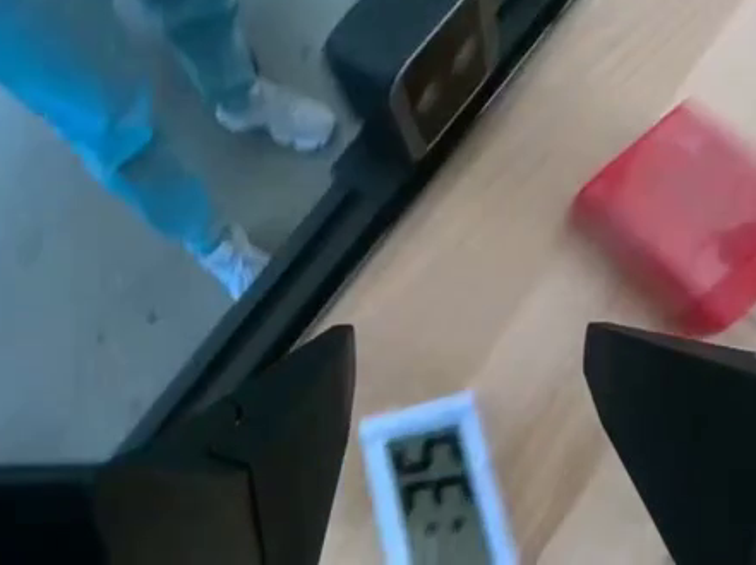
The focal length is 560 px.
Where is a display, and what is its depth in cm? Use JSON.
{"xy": [431, 480], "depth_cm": 16.4}
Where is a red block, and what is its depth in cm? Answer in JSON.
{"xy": [702, 230], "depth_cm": 15.6}
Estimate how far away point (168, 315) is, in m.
1.039
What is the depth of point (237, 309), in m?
0.190
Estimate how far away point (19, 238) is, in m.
1.123
